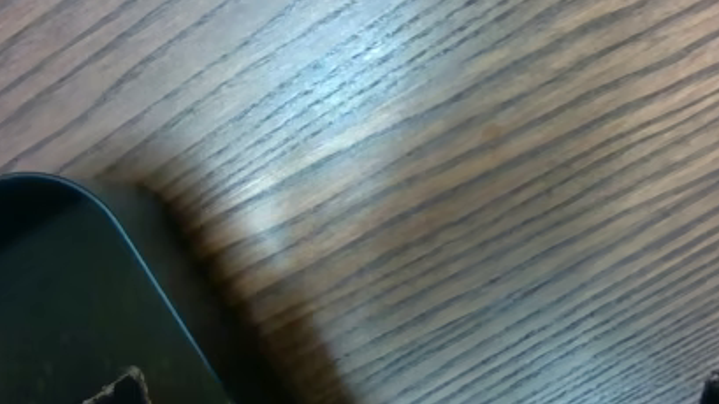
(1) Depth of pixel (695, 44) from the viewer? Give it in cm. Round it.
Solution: 16 centimeters.
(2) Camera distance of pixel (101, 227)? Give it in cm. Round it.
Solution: 19 centimeters.
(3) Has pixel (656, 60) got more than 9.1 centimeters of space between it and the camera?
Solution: Yes.
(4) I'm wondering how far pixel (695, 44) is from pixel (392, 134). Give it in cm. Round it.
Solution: 10 centimeters.
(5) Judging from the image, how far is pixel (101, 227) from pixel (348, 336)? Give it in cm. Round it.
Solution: 9 centimeters.
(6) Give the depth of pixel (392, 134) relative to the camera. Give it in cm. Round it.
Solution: 18 centimeters.
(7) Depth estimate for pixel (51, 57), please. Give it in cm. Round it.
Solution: 18 centimeters.
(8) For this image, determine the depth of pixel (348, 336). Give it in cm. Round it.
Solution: 19 centimeters.
